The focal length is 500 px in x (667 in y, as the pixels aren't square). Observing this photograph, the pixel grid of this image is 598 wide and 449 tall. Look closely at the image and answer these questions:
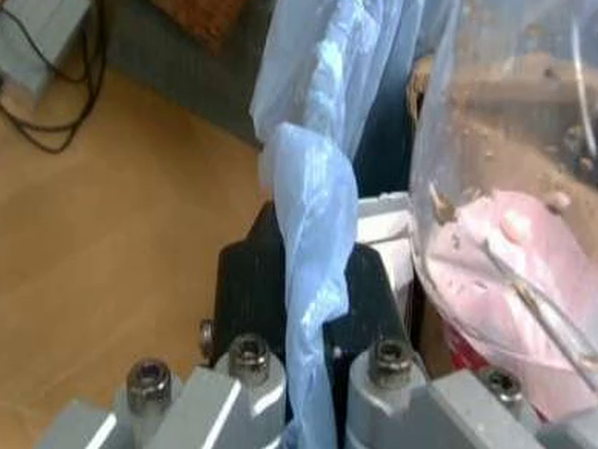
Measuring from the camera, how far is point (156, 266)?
0.984 m

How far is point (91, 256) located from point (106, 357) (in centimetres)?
15.3

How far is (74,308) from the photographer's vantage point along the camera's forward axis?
0.862m

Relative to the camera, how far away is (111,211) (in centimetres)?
97.5

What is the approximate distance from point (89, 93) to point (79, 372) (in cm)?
47.4

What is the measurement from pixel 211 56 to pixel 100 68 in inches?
9.94

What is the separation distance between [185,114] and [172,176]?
0.474ft

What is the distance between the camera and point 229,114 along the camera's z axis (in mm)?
1200

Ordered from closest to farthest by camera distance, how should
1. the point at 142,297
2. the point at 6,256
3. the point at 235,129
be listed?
the point at 6,256 < the point at 142,297 < the point at 235,129

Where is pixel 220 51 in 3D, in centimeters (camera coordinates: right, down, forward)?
(-18.6, -30.6, 116.3)

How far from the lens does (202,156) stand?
1156 mm

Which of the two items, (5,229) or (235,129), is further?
(235,129)

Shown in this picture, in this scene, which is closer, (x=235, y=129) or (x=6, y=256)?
(x=6, y=256)

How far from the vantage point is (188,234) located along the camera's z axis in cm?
105.4

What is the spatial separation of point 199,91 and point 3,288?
0.549 m

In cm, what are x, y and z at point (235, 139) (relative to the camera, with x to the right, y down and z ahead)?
(-15.9, -16.0, 123.6)

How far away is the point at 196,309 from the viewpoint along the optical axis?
0.993 meters

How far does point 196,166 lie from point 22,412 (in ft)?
1.777

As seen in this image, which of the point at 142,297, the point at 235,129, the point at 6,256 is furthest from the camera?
the point at 235,129

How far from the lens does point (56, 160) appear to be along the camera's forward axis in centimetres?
94.7

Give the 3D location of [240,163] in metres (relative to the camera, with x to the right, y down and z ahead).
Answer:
(-0.145, -0.112, 1.215)

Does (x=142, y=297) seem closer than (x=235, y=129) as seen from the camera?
Yes

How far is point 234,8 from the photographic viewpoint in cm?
106.7
